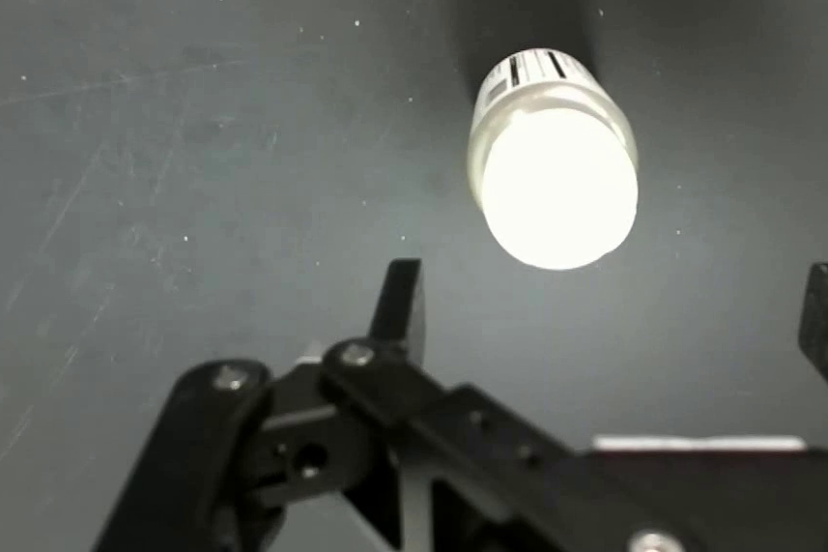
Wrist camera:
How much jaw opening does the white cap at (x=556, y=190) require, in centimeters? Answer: 4.2 centimeters
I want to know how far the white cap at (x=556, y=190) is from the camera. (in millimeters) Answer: 184 millimeters
